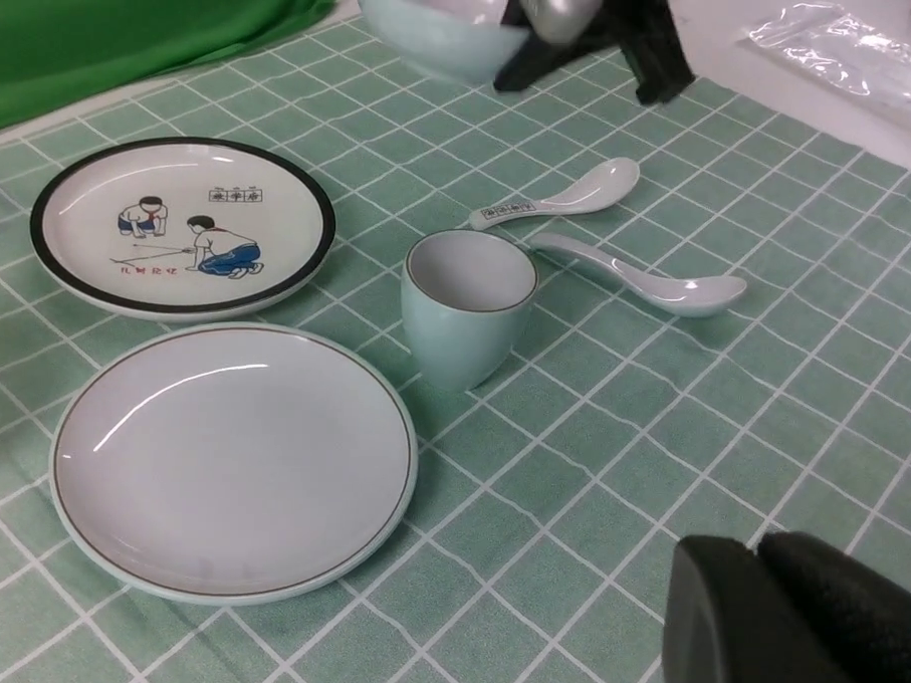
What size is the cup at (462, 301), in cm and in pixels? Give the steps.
Actual span ≈ 9.1 cm
Opposite edges: (438, 387), (482, 233)
Apparent span = sqrt((482 - 438)^2 + (387 - 233)^2) = 160 px
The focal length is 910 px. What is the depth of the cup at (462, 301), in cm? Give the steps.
Distance from the camera = focal length * actual span / apparent span = 910 * 9.1 / 160 = 51.8 cm
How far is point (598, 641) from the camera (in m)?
0.42
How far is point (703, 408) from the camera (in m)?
0.54
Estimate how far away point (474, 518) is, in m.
0.47
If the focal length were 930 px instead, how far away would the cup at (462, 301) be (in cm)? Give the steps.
Distance from the camera = focal length * actual span / apparent span = 930 * 9.1 / 160 = 52.9 cm
